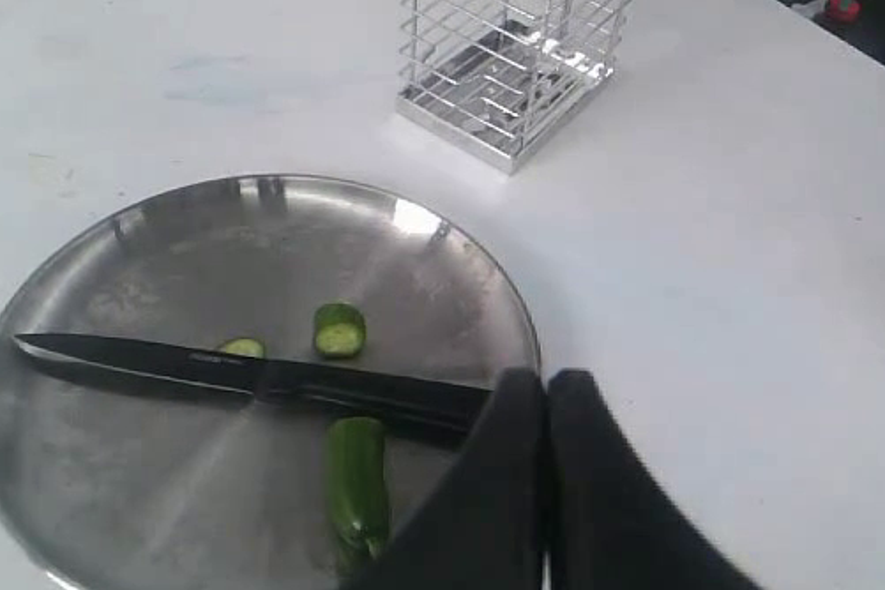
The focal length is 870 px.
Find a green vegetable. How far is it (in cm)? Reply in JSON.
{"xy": [357, 506], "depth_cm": 37.5}
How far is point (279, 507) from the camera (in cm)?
38.4
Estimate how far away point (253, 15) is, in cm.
68.6
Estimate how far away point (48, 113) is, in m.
0.556
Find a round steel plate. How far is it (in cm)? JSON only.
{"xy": [170, 509], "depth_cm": 37.5}
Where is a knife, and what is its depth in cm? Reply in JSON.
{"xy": [433, 408], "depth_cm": 42.7}
